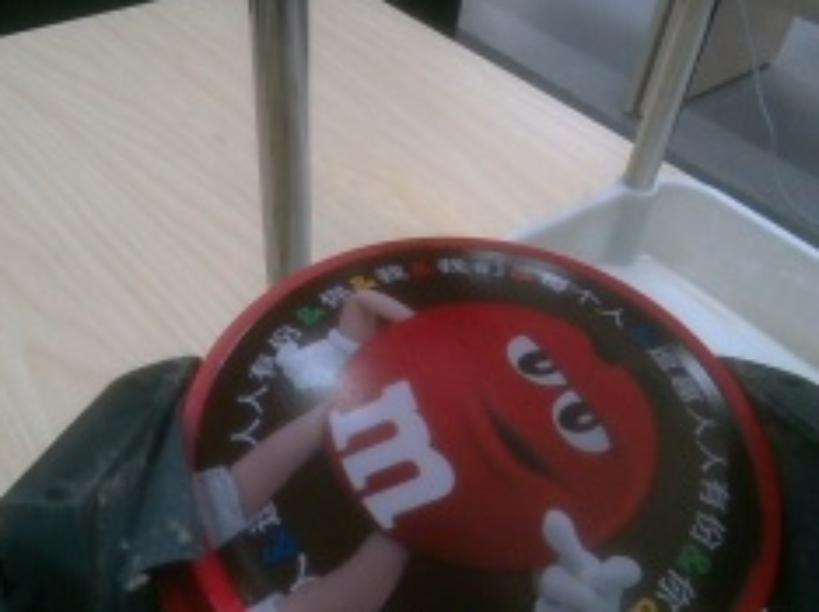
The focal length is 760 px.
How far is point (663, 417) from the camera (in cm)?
8.5
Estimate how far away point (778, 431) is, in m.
0.084
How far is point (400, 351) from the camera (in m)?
0.087
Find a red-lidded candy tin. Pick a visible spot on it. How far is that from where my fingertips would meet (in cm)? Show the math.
Where the fingertips would meet: pixel (443, 397), depth: about 11.2 cm
Red-lidded candy tin: pixel (474, 589), depth: about 7.1 cm
Ahead = object depth - fingertip depth = 7.1 - 11.2 = -4.1 cm
Right of the fingertips: about 0.0 cm
Down from the fingertips: about 1.6 cm
Total distance = sqrt(ahead^2 + right^2 + down^2) = sqrt((-4.1)^2 + 0.0^2 + 1.6^2) = 4.4 cm
